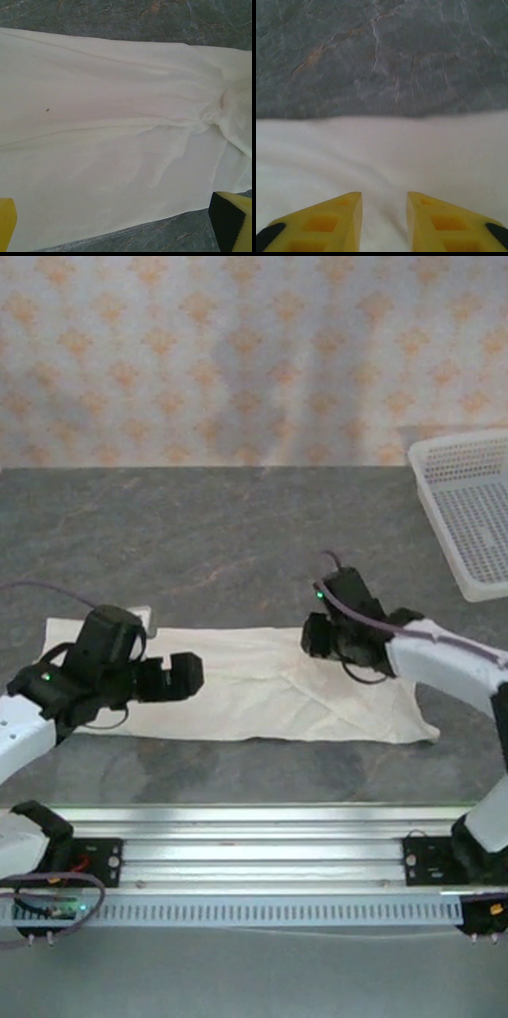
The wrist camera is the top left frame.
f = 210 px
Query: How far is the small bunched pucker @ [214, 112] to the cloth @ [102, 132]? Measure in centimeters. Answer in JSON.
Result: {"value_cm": 16}
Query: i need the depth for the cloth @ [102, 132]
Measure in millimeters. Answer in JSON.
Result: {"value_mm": 212}
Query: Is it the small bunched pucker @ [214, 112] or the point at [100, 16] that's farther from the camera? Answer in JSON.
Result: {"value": "small bunched pucker @ [214, 112]"}
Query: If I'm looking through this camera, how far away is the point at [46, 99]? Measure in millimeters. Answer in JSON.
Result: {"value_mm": 196}
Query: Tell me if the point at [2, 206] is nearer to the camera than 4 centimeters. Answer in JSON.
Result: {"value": false}
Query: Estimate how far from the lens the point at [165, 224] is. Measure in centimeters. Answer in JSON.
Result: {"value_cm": 24}
